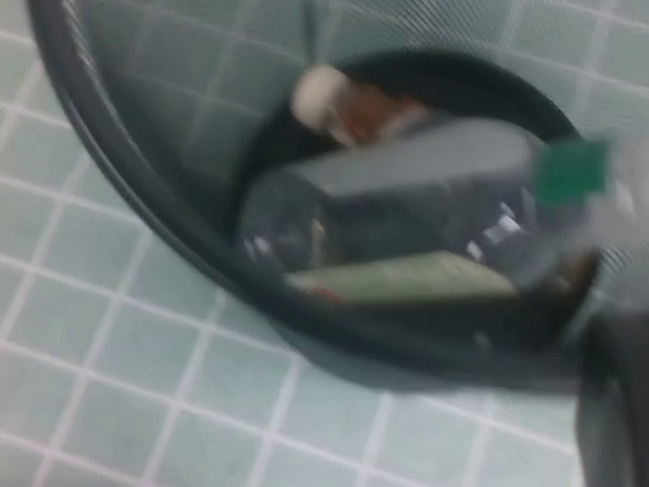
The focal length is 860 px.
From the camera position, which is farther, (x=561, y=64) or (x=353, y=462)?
(x=561, y=64)

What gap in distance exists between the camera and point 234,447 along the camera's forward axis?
41.8 centimetres

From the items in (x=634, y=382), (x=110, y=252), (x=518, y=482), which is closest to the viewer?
(x=634, y=382)

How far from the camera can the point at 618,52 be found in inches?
18.94

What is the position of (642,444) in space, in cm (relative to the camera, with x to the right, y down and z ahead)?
(3.1, 2.0, 8.7)

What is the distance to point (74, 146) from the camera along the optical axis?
47.1cm

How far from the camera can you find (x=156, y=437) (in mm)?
420

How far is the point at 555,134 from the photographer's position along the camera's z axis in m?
0.46

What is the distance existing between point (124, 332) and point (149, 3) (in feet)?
0.64

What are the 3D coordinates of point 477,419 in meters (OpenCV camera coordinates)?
(0.074, 0.085, 0.420)

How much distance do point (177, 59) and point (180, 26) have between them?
0.02 metres

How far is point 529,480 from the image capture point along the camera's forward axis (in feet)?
1.35

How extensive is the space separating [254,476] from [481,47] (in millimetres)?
261

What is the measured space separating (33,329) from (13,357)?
0.02 metres

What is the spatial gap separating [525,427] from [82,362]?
0.718 ft

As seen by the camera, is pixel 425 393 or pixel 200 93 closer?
pixel 425 393

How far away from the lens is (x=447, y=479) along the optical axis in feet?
1.35

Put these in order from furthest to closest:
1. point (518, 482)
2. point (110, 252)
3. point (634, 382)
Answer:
point (110, 252) > point (518, 482) > point (634, 382)

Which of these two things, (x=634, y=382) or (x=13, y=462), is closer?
(x=634, y=382)

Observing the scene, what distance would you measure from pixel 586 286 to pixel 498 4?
0.17 m

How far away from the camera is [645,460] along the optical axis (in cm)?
8.4

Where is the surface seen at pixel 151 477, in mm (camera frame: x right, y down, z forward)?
(-81, 111, 415)

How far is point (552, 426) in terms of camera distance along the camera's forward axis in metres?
0.42
